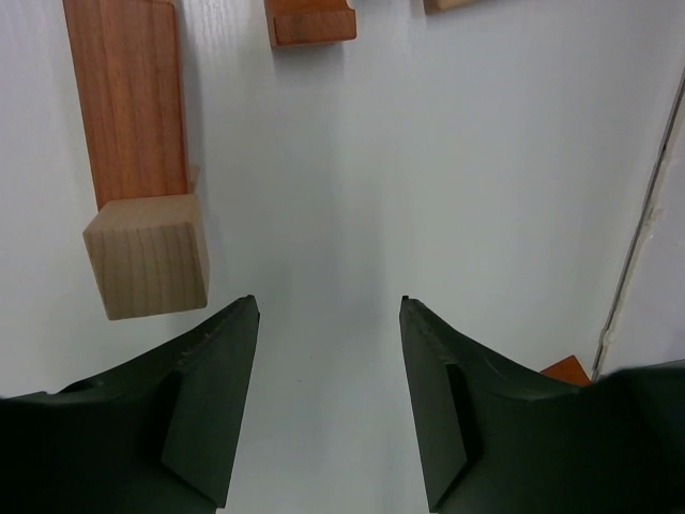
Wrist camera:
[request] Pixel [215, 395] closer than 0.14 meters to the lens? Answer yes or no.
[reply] Yes.
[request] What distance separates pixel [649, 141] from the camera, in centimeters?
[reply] Approx. 24.0 centimeters.
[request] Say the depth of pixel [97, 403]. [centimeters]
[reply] Approx. 5.8 centimeters.
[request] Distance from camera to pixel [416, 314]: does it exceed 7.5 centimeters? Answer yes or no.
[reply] Yes.
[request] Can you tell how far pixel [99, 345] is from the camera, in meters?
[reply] Approx. 0.209 meters.
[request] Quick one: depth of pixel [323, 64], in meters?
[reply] Approx. 0.181 meters.
